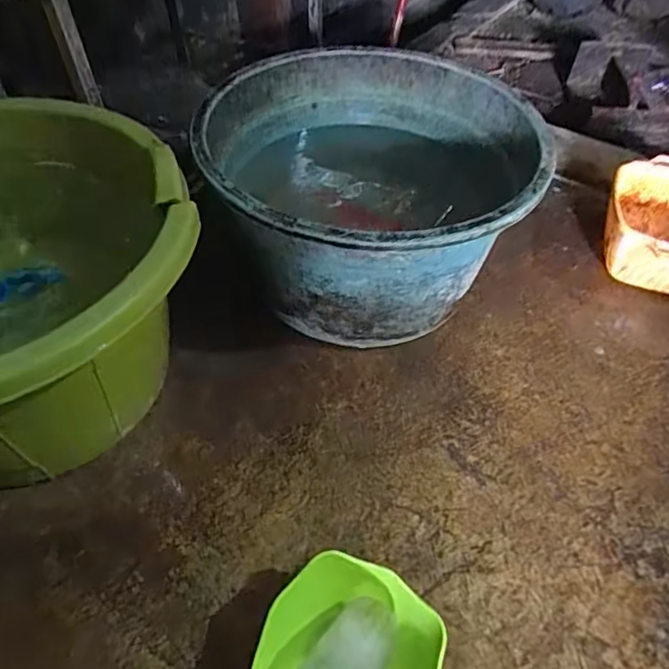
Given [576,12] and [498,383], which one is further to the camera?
[576,12]

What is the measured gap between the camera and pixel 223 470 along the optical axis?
0.723 metres

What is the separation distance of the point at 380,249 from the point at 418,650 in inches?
16.28

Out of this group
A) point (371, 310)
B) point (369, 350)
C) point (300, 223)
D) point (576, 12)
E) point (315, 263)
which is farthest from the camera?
point (576, 12)

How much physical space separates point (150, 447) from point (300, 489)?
207mm

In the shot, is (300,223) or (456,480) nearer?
(300,223)

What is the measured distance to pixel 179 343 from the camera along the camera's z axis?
87.5 centimetres

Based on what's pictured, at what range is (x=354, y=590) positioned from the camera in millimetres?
568

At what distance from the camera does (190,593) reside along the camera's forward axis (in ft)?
2.047

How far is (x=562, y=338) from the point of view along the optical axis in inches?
34.45

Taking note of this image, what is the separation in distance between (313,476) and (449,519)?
179 millimetres

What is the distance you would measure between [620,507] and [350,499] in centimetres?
34.5

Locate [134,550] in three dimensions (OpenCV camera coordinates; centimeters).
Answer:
(-23.6, 25.5, 65.3)

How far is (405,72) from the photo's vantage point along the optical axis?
2.965 ft

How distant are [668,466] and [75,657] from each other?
2.469 ft

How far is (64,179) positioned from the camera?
0.737 m

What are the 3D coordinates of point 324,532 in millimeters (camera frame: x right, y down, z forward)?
(-12, 239, 669)

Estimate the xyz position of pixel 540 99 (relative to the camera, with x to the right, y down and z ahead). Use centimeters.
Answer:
(54.5, -62.1, 146.2)

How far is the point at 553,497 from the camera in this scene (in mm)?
711

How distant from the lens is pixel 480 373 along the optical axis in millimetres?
829

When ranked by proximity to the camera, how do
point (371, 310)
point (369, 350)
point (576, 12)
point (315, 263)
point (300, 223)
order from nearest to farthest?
1. point (300, 223)
2. point (315, 263)
3. point (371, 310)
4. point (369, 350)
5. point (576, 12)

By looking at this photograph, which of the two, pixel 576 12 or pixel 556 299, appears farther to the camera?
pixel 576 12

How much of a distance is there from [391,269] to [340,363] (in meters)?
0.205
